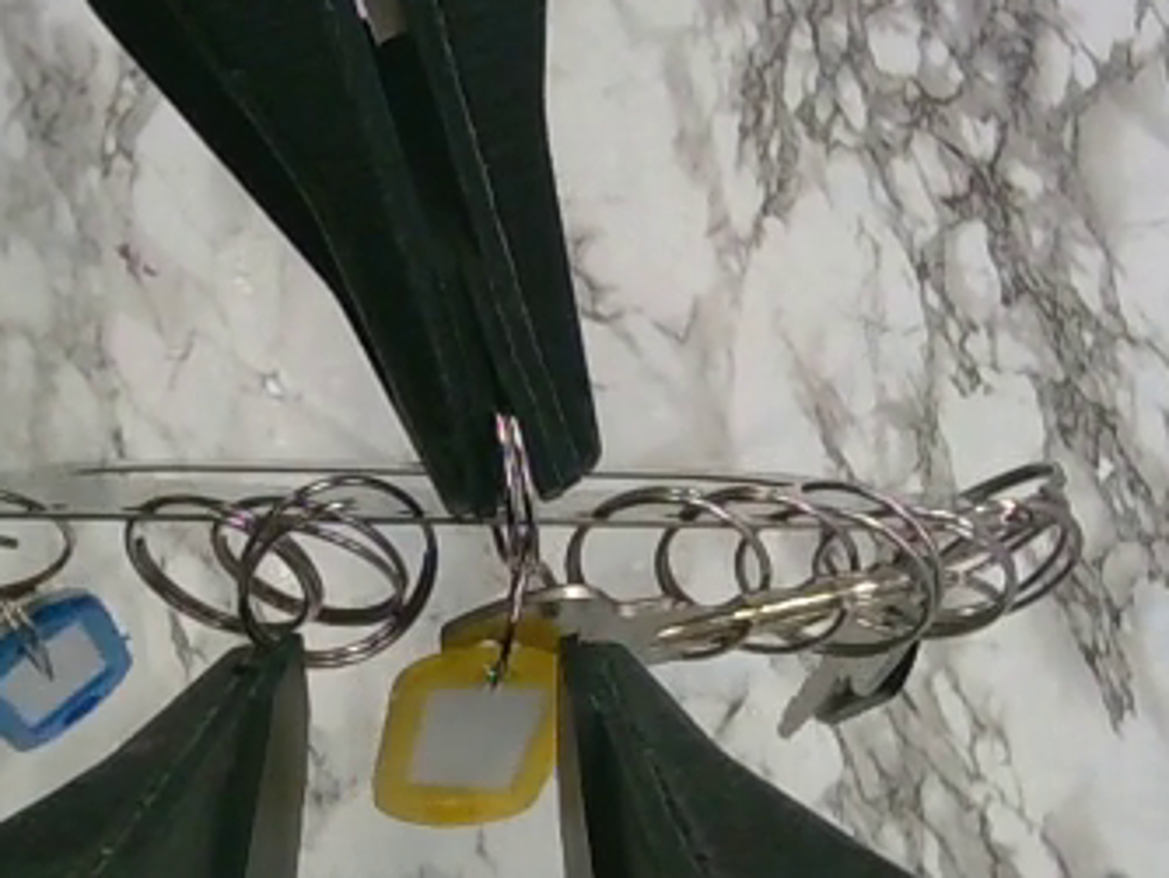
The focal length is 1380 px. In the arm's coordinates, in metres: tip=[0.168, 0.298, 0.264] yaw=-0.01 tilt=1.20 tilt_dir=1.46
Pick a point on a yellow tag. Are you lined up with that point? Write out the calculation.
Yellow tag: pixel (463, 757)
Where the gripper would land if lowered straight down: (416, 685)
Offset right in the image: about 0.007 m
Offset up in the image: about -0.007 m
Image right, in the arm's axes = (cos(yaw), sin(yaw)) = (cos(-0.01), sin(-0.01)) = (1.000, -0.010)
Image up, in the arm's axes = (-sin(yaw), cos(yaw)) = (0.010, 1.000)
Move = offset right * image right + offset up * image up = 0.007 * (1.000, -0.010) + (-0.007) * (0.010, 1.000) = (0.007, -0.007) m
New position = tip + move = (0.168, 0.298) + (0.007, -0.007) = (0.175, 0.291) m
Distance to move = sqrt(0.007^2 + (-0.007)^2) = 0.010 m
Lined up (within 0.02 m)? 0.010 < 0.02, so yes
